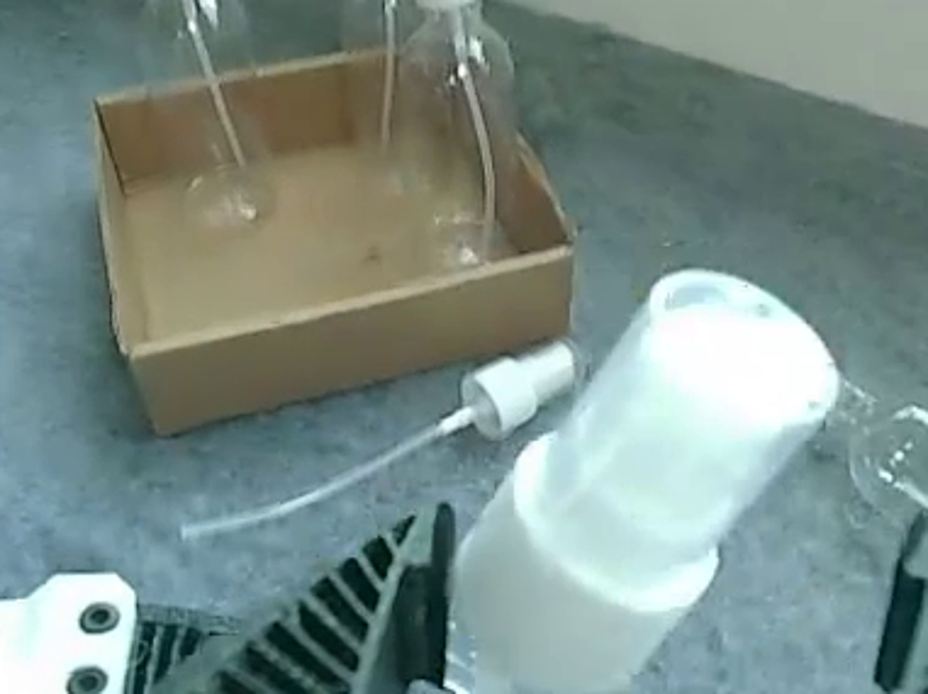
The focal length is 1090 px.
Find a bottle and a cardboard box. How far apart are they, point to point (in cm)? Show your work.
Bottle: pixel (191, 20), depth: about 39.5 cm
Cardboard box: pixel (203, 337), depth: about 35.0 cm
Offset in the image plane: about 11.4 cm
Depth offset = 39.5 - 35.0 = 4.5 cm
Total distance = sqrt(offset in the image plane^2 + depth offset^2) = sqrt(11.4^2 + 4.5^2) = 12.3 cm
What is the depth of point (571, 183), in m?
0.478
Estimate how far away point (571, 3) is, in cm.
56.9
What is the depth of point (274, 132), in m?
0.474
